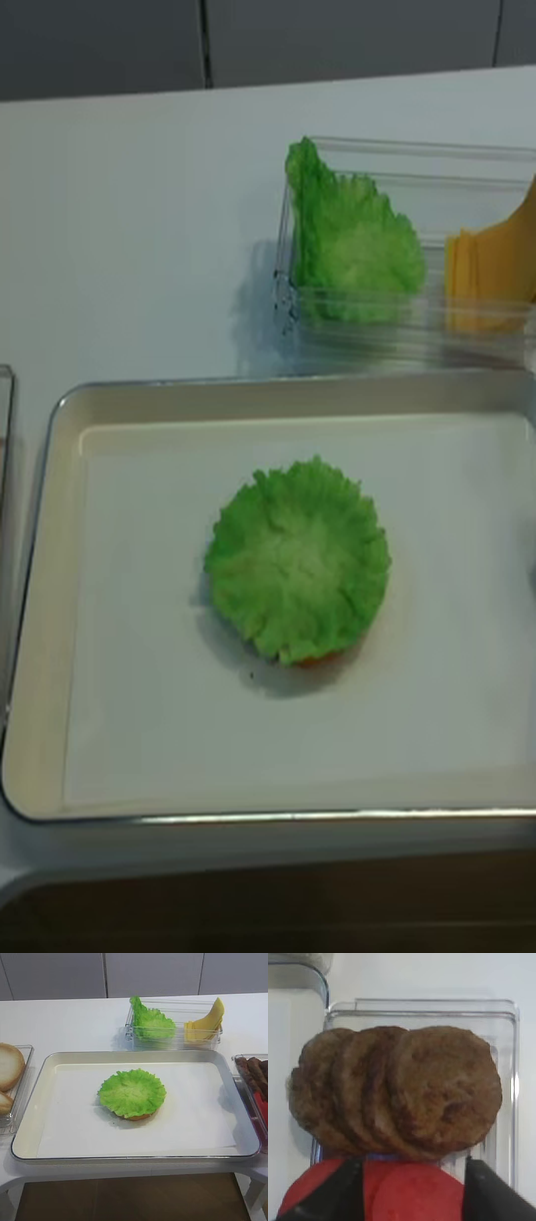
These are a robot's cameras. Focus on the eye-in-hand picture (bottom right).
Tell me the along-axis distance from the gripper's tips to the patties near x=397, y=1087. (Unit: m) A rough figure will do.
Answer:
0.12 m
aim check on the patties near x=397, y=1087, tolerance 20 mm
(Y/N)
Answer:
Y
